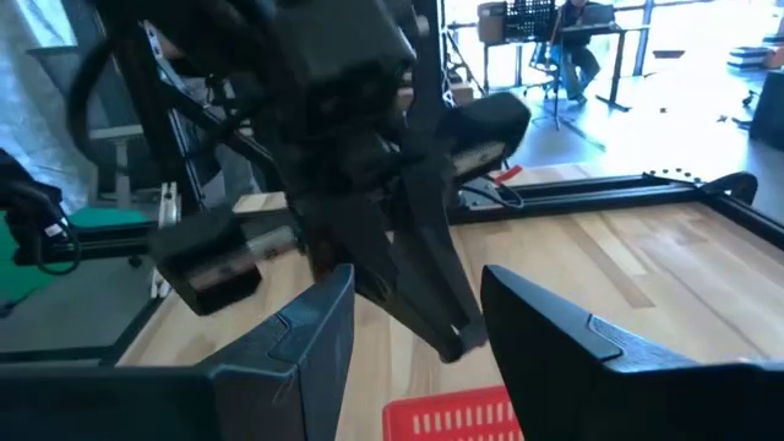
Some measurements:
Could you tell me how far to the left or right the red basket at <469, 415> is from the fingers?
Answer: 42 mm right.
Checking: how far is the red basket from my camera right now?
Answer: Around 262 mm.
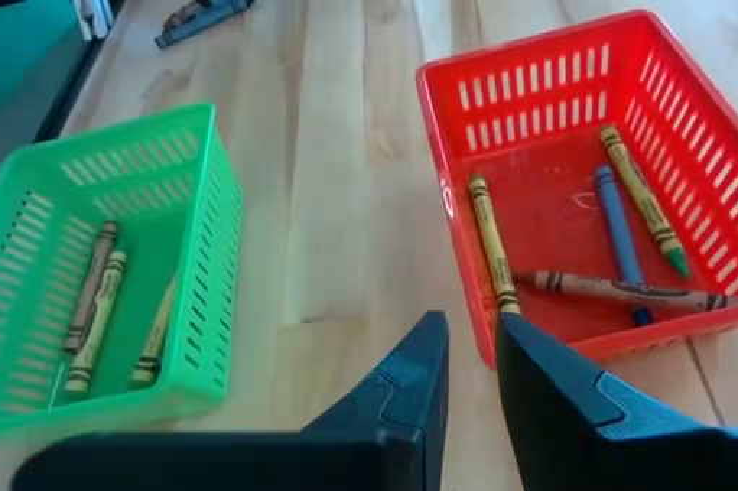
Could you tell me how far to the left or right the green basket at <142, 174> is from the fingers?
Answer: 172 mm left.
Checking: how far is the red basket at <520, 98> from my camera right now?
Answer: Around 235 mm.
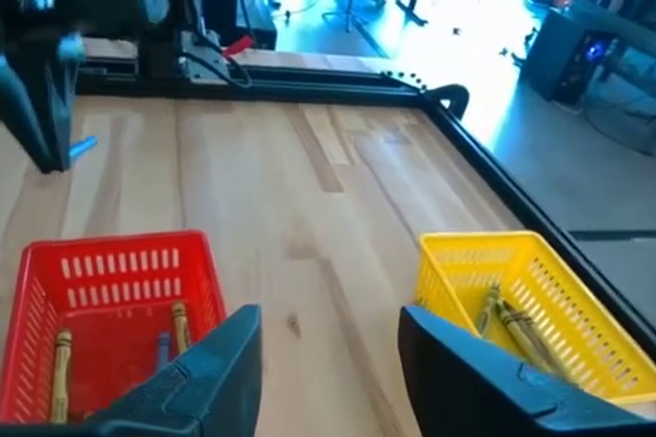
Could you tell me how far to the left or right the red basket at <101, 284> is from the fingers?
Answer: 145 mm left.
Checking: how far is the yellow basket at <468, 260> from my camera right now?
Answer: Around 370 mm.
